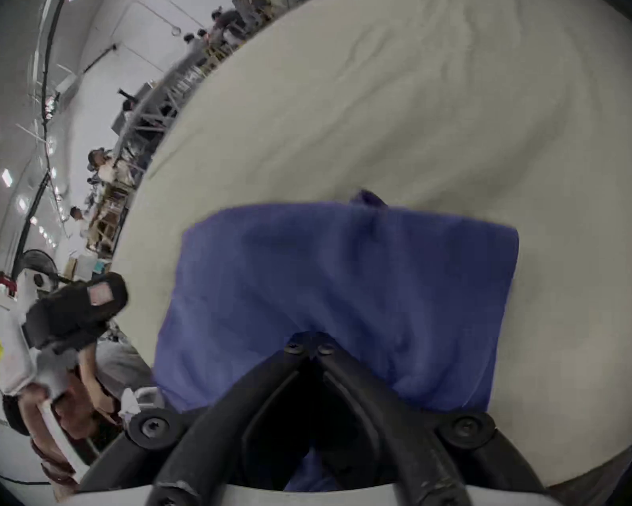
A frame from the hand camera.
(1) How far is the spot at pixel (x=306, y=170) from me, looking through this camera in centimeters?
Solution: 19.5 centimeters
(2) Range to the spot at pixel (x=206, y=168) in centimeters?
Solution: 34.6 centimeters
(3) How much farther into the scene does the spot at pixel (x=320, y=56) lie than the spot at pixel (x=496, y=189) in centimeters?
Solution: 17.0 centimeters
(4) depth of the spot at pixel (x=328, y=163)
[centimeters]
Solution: 18.2 centimeters
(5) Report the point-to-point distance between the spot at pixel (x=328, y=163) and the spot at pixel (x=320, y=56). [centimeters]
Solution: 25.5 centimeters
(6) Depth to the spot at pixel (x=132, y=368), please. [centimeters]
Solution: 59.0 centimeters
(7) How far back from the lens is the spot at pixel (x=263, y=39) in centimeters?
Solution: 61.6 centimeters
